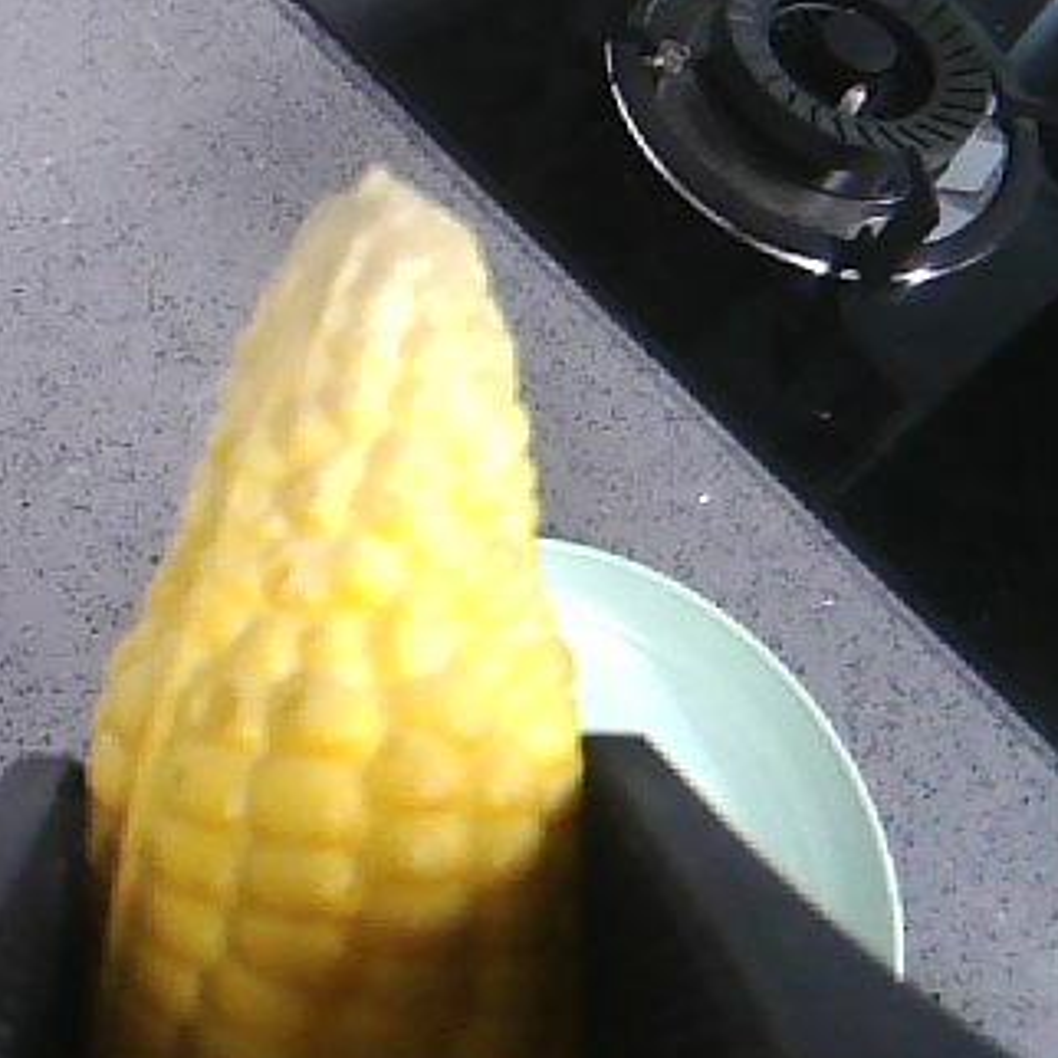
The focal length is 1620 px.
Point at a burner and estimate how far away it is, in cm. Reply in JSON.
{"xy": [809, 90], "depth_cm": 60.3}
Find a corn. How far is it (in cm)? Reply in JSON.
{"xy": [336, 744], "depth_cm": 9.8}
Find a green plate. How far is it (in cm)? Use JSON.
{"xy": [671, 671], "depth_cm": 48.1}
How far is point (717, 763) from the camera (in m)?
0.473
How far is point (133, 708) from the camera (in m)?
0.109
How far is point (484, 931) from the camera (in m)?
0.101
